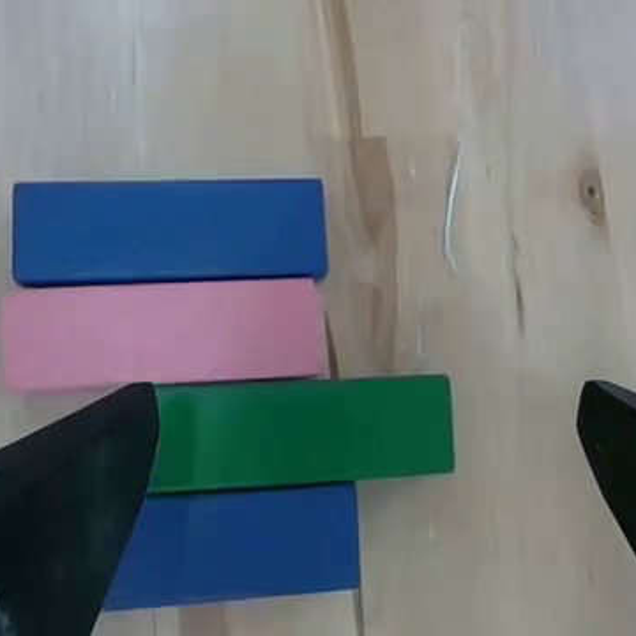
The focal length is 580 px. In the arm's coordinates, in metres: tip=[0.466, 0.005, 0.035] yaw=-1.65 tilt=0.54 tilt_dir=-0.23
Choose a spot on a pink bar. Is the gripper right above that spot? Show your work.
Pink bar: pixel (179, 333)
Spot straight below the gripper: (359, 412)
Gap right in the picture ≈ -0.043 m
Gap up in the picture ≈ 0.018 m
Picture right, in the arm's axes = (cos(yaw), sin(yaw)) = (cos(-1.65), sin(-1.65)) = (-0.079, -0.997)
Picture up, in the arm's axes = (-sin(yaw), cos(yaw)) = (0.997, -0.079)
Move = gap right × picture right + gap up × picture up = -0.043 × (-0.079, -0.997) + 0.018 × (0.997, -0.079) = (0.021, 0.041) m
Goal = tip + move = (0.466, 0.005) + (0.021, 0.041) = (0.487, 0.046) m
Length of the move = √(0.021² + 0.041²) = 0.046 m
Lined up (within 0.02 m)? 0.046 ≥ 0.02, so no
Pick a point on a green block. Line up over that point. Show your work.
Green block: pixel (308, 431)
Spot straight below the gripper: (359, 412)
Gap right in the picture ≈ -0.013 m
Gap up in the picture ≈ -0.005 m
Picture right, in the arm's axes = (cos(yaw), sin(yaw)) = (cos(-1.65), sin(-1.65)) = (-0.079, -0.997)
Picture up, in the arm's axes = (-sin(yaw), cos(yaw)) = (0.997, -0.079)
Move = gap right × picture right + gap up × picture up = -0.013 × (-0.079, -0.997) + (-0.005) × (0.997, -0.079) = (-0.004, 0.013) m
Goal = tip + move = (0.466, 0.005) + (-0.004, 0.013) = (0.462, 0.018) m
Length of the move = √((-0.004)² + 0.013²) = 0.014 m
Already lined up (within 0.02 m)? 0.014 < 0.02, so yes
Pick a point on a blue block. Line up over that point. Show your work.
Blue block: pixel (105, 232)
Spot straight below the gripper: (359, 412)
Gap right in the picture ≈ -0.061 m
Gap up in the picture ≈ 0.041 m
Picture right, in the arm's axes = (cos(yaw), sin(yaw)) = (cos(-1.65), sin(-1.65)) = (-0.079, -0.997)
Picture up, in the arm's axes = (-sin(yaw), cos(yaw)) = (0.997, -0.079)
Move = gap right × picture right + gap up × picture up = -0.061 × (-0.079, -0.997) + 0.041 × (0.997, -0.079) = (0.046, 0.058) m
Goal = tip + move = (0.466, 0.005) + (0.046, 0.058) = (0.512, 0.063) m
Length of the move = √(0.046² + 0.058²) = 0.074 m
Already lined up (within 0.02 m)? 0.074 ≥ 0.02, so no
